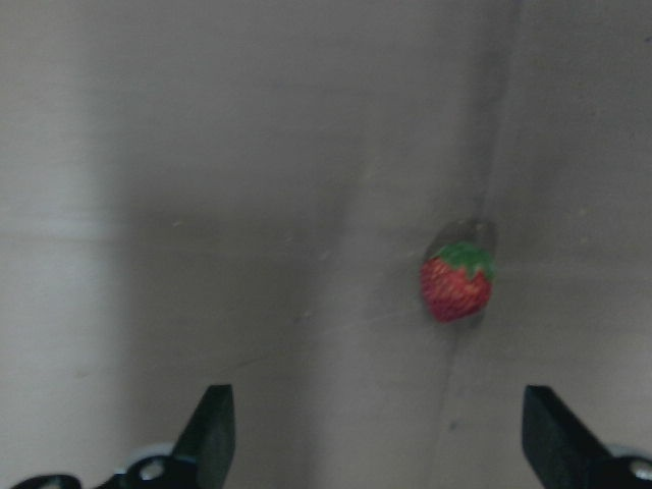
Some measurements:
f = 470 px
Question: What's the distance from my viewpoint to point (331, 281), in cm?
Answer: 19.4

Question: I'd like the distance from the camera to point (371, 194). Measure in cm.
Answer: 18.8

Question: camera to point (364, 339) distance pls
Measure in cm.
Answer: 20.0

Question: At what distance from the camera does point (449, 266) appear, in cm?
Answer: 19.4

